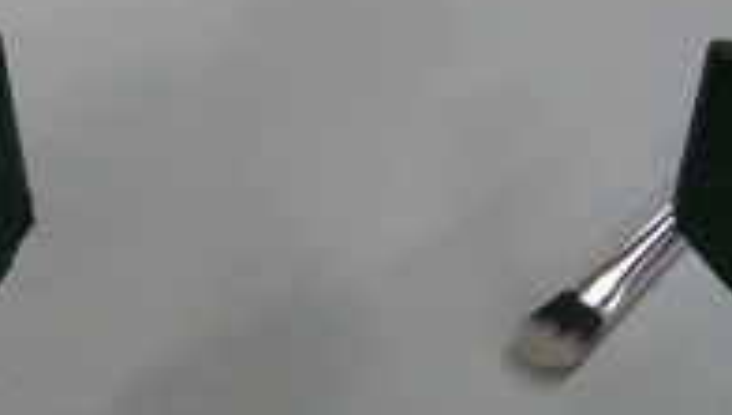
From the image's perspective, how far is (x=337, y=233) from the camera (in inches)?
6.00

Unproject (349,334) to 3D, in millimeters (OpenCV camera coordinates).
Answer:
(-3, 22, 143)

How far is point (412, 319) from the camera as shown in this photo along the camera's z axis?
0.477 feet

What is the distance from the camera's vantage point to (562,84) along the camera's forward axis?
0.171 meters

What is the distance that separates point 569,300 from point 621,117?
0.149 ft

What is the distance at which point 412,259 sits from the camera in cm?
15.1

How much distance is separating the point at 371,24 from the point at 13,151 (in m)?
0.099

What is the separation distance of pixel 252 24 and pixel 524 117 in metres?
0.062

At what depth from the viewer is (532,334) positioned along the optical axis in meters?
0.142

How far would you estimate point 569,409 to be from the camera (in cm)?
14.0

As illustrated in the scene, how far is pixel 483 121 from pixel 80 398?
3.64 inches

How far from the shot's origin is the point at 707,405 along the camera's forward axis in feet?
0.465

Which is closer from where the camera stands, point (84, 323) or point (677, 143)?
point (84, 323)

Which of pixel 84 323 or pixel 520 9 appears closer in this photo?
pixel 84 323

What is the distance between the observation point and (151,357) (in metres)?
0.139

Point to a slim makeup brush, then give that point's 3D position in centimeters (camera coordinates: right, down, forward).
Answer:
[651, 248], at (5.2, 0.7, 15.4)

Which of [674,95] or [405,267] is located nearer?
[405,267]

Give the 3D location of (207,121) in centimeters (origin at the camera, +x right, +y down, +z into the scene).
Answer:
(-3.2, -1.7, 16.2)
